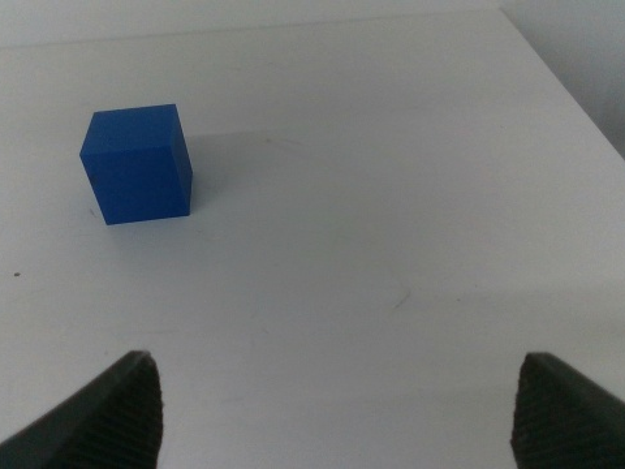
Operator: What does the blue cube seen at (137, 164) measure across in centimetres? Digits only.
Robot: 6.4
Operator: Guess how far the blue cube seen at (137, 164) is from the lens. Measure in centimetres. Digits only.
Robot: 34.1
